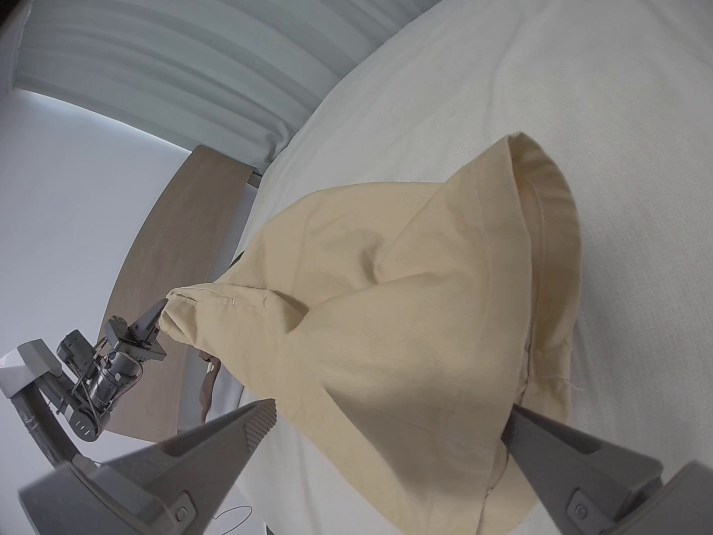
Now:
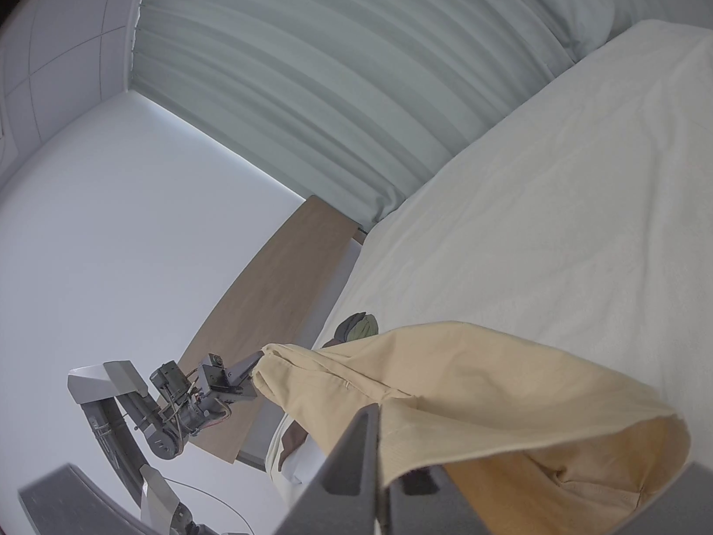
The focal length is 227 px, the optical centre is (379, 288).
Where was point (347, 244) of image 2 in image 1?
[242, 191]
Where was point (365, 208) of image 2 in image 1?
[255, 148]
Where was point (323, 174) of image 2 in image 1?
[206, 120]
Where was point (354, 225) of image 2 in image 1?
[248, 169]
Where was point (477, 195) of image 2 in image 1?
[351, 104]
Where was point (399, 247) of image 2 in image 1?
[284, 176]
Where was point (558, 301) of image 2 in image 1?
[399, 161]
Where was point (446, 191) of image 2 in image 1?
[329, 112]
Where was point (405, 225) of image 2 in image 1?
[292, 154]
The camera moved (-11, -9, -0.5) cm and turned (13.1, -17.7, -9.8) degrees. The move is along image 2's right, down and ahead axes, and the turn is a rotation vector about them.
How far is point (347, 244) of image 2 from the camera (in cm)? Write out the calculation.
In image 1: (242, 191)
Lens distortion: too large to triangulate
Depth by eye ≈ 142.2 cm
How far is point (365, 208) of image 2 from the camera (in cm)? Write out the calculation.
In image 1: (255, 148)
Lens distortion: too large to triangulate
Depth by eye ≈ 137.4 cm
